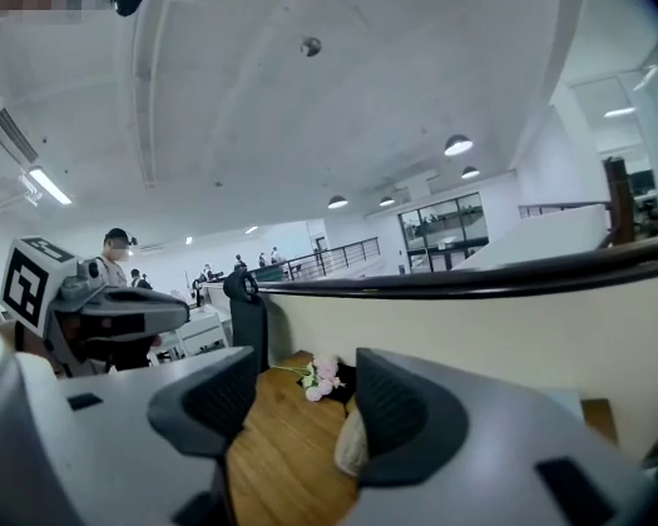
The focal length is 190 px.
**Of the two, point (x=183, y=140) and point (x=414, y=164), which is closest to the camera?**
Going with point (x=183, y=140).

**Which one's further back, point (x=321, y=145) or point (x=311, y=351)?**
Point (x=321, y=145) lies farther out.

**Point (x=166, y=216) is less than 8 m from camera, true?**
Yes

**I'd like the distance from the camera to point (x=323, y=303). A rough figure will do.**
It's about 0.7 m away.

